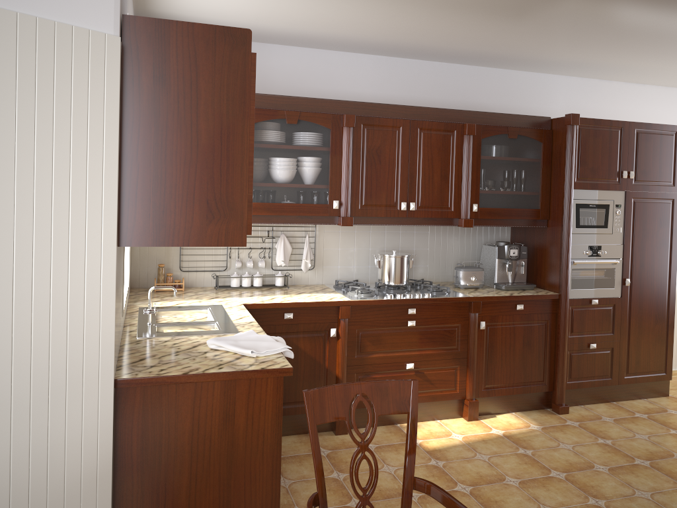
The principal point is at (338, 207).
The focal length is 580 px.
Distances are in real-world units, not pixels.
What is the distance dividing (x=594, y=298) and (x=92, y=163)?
139 inches

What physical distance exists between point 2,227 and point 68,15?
66 cm

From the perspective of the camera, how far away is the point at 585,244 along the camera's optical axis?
161 inches

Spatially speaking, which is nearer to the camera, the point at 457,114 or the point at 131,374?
the point at 131,374

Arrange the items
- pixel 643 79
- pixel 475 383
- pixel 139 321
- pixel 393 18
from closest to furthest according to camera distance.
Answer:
pixel 139 321
pixel 393 18
pixel 475 383
pixel 643 79

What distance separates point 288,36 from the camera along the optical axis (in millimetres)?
3733

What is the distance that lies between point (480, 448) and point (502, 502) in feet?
1.96

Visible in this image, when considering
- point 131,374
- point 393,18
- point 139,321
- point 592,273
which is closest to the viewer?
point 131,374

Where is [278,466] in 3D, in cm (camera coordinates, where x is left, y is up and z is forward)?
(22, -96, 215)

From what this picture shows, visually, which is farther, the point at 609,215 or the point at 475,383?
the point at 609,215

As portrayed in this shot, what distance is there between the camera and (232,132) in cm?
208

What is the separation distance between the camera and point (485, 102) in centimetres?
446

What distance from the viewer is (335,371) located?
3.54m

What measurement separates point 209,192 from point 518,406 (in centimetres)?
291

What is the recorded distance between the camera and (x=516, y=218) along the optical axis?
403cm

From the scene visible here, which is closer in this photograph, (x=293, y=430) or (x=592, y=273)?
(x=293, y=430)

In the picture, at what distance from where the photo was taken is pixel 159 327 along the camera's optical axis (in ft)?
8.96

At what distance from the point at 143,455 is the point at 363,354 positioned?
180 centimetres

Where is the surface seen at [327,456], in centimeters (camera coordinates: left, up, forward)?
(6, -138, 323)

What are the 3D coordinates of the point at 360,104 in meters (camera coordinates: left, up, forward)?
(-0.14, 0.64, 3.67)

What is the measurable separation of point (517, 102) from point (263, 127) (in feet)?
7.06

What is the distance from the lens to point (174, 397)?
203cm

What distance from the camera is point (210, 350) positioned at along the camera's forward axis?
235cm
